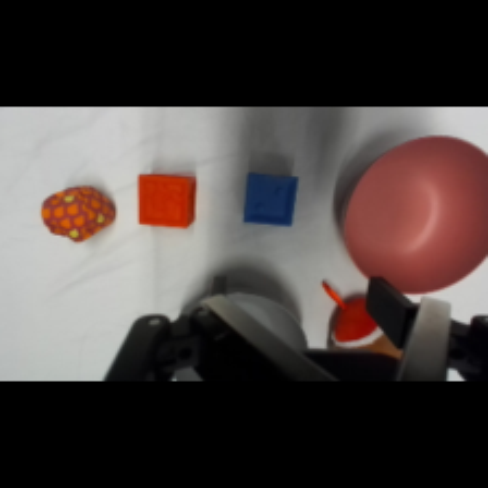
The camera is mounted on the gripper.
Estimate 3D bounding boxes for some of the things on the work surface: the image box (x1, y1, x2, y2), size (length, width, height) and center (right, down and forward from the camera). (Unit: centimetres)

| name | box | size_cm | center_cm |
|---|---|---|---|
| orange patterned beanbag | [41, 187, 115, 242] | [6.1, 5.8, 5.8] | [-19.3, -3.8, 32.2] |

